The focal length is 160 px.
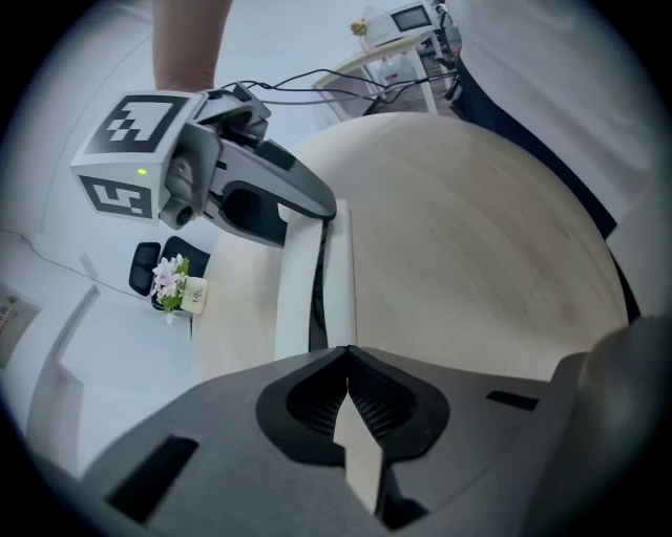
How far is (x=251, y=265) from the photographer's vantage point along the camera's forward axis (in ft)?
0.867

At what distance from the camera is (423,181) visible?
0.124 meters

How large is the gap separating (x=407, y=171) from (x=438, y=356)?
6.37 inches

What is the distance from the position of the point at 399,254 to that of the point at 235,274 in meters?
0.325

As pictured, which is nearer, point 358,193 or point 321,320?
point 321,320

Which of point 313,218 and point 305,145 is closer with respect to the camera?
point 313,218

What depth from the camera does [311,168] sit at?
25.0 cm

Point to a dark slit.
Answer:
[315,305]

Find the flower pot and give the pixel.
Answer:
[179, 286]

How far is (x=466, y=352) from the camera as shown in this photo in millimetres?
75

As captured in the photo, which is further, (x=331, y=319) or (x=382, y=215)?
(x=382, y=215)

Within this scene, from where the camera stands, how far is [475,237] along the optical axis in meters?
0.090

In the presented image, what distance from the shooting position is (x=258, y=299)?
217 mm

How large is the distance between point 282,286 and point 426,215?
0.439ft

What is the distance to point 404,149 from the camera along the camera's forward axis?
147 millimetres

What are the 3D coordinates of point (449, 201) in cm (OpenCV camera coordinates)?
(8.8, -5.4, 10.7)

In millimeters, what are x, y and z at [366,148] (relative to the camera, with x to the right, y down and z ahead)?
(37, -163, 183)

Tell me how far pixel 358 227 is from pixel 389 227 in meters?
0.031

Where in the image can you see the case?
(354,439)

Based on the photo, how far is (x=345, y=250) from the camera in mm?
138
